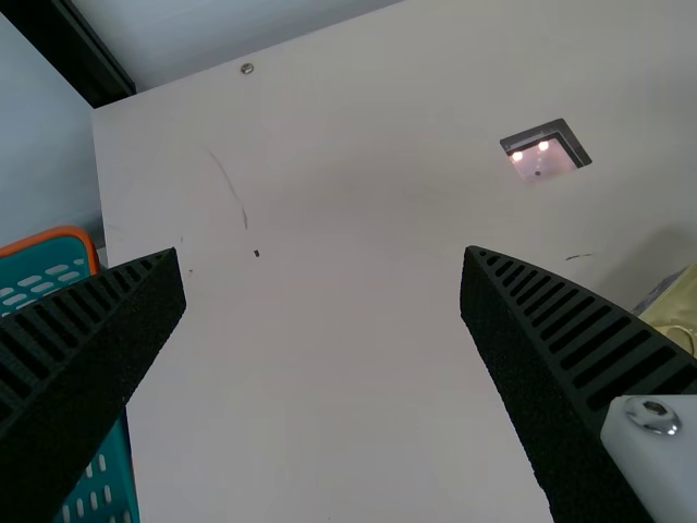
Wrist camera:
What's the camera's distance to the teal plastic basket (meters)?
roughly 0.323 meters
